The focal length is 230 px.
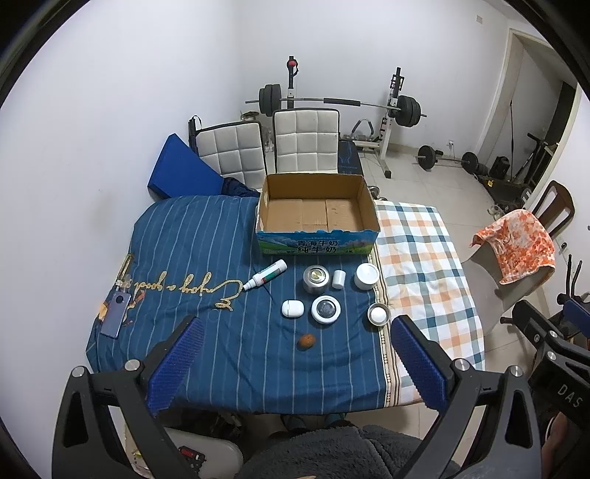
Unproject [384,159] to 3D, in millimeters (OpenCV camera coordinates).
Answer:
(951, -982, 2178)

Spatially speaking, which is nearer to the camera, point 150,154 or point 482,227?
point 150,154

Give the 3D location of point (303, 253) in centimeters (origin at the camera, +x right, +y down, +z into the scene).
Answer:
(1.9, 0.9, 66.1)

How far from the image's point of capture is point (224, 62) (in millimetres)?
1204

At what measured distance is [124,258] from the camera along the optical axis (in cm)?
62.2

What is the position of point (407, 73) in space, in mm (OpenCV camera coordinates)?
(1112, -1783, 1548)

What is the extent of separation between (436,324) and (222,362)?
0.574m

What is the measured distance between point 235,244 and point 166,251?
0.762 feet

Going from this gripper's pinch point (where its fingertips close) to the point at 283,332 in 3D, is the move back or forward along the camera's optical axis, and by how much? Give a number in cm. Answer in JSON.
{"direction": "forward", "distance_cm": 39.9}

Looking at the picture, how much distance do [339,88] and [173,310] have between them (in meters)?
2.293

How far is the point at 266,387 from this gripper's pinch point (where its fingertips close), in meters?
0.427

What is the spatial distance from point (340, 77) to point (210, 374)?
2407 millimetres

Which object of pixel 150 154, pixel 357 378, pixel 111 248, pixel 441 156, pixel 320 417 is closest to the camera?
pixel 357 378

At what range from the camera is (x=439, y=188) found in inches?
78.73

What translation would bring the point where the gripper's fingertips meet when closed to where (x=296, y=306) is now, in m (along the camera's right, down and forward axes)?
(-0.001, 0.106, 0.427)

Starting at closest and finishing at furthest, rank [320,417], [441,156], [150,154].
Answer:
[150,154] → [320,417] → [441,156]

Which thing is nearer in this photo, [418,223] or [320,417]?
[418,223]

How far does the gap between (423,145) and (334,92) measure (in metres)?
1.148

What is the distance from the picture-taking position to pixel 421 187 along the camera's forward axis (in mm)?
1984

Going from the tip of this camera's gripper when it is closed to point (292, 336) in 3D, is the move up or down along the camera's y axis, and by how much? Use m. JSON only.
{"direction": "down", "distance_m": 0.174}

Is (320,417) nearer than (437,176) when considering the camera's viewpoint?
Yes

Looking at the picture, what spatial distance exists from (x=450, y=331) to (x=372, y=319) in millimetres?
257

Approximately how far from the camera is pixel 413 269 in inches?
24.50

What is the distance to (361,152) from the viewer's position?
231.8cm

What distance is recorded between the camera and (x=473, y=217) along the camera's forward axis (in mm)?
1776

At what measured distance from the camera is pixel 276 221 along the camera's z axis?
2.403 feet

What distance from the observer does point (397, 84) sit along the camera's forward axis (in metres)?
1.498
